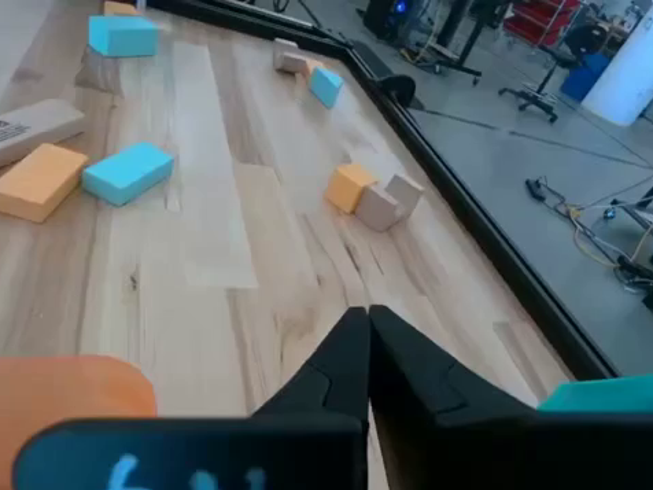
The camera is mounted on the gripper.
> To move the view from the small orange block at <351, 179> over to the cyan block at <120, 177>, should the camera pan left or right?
Left
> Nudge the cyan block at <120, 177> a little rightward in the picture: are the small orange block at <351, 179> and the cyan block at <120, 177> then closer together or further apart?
Closer together
